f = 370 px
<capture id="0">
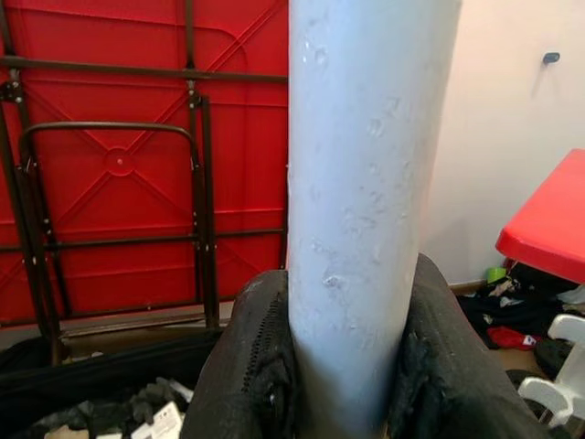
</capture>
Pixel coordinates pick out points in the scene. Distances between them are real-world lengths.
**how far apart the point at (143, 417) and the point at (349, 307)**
857 mm.

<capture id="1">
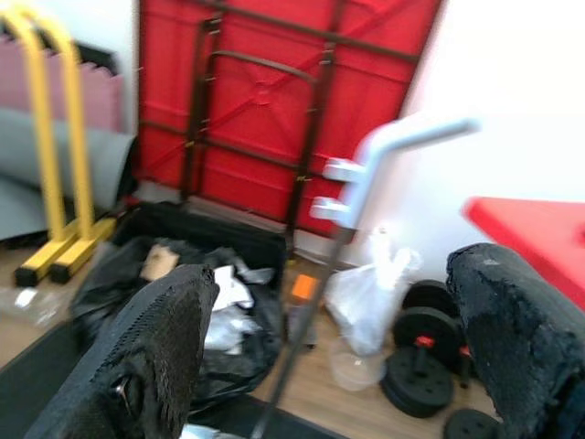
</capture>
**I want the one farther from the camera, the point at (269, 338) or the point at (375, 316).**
The point at (375, 316).

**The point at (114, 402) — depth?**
60 mm.

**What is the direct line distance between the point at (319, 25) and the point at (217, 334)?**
891 mm.

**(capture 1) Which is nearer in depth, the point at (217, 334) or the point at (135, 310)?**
The point at (135, 310).

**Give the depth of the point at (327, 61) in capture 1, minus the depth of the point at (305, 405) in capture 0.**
1012 mm.

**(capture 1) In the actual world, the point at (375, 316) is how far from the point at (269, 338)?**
410 mm.

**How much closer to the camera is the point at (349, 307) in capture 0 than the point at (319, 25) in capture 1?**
996 mm.

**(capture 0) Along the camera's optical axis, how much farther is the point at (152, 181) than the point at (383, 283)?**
849 mm.

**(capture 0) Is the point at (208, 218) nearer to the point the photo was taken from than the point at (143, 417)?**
No.

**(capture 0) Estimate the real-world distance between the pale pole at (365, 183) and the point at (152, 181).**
929 mm.

